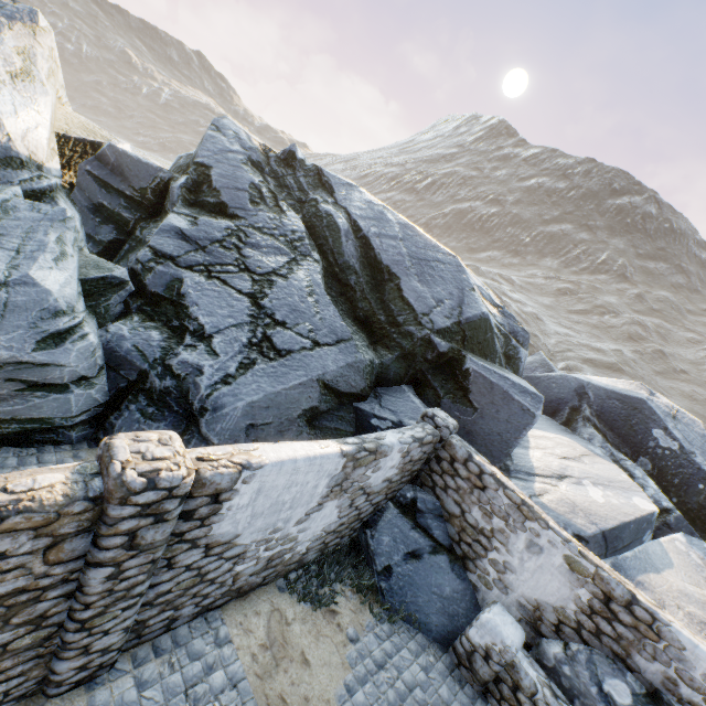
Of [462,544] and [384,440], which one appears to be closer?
[384,440]

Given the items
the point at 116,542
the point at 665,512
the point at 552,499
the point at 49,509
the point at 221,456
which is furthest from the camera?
the point at 665,512

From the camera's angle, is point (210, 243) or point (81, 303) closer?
point (81, 303)

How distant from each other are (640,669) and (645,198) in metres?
95.6

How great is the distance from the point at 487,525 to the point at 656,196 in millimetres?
97724

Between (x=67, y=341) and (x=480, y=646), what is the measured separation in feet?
29.0

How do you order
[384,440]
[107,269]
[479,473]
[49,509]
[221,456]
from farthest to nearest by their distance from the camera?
[107,269]
[479,473]
[384,440]
[221,456]
[49,509]

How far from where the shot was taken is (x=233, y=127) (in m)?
12.5

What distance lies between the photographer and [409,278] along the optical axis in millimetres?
10922

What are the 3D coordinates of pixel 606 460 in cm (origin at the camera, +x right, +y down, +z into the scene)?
(816, 347, 1138)

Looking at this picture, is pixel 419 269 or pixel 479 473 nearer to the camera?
pixel 479 473

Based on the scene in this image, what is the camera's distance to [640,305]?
2197 inches

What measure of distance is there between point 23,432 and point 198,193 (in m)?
7.75

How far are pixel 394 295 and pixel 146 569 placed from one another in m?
8.66

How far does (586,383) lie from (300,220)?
42.0 ft

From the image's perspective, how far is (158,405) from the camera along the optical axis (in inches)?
278

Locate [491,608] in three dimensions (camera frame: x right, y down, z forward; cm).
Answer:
(253, 466, 645)

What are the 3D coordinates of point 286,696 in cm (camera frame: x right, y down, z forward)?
(-93, 478, 491)

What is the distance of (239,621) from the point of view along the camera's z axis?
5.46m

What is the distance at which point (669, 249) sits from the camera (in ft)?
225

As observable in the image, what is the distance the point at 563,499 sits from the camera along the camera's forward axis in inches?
346

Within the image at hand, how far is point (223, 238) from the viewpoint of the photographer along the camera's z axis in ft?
30.4

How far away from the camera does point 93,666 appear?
4059 mm
